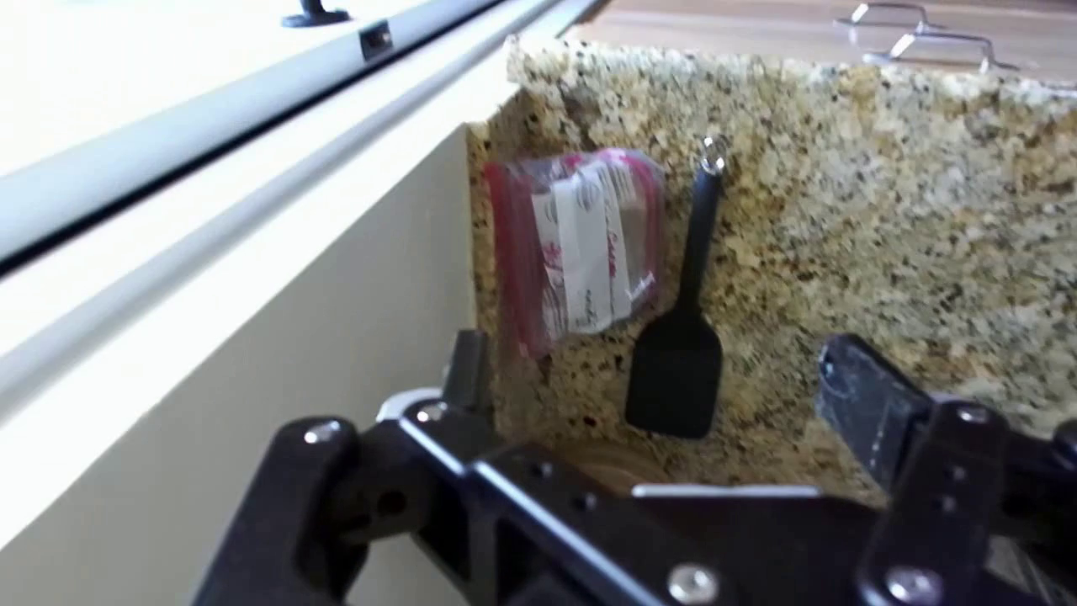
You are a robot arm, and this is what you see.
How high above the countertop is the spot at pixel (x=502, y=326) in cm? It's 9.6 centimeters up.
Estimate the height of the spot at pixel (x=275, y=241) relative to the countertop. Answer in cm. Its height is 31.6 centimeters.
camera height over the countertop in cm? The camera is at 56.0 centimeters.
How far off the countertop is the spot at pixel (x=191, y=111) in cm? Its height is 23.3 centimeters.
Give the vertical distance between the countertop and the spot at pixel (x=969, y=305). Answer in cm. It's 0.0 centimeters up.
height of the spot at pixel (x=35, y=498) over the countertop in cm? Its height is 47.7 centimeters.
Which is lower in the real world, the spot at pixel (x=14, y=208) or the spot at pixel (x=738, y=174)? The spot at pixel (x=738, y=174) is lower.
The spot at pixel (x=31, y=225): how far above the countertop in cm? It's 35.7 centimeters up.
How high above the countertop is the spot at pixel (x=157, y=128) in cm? It's 26.2 centimeters up.
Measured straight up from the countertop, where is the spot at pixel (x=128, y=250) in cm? It's 35.9 centimeters up.
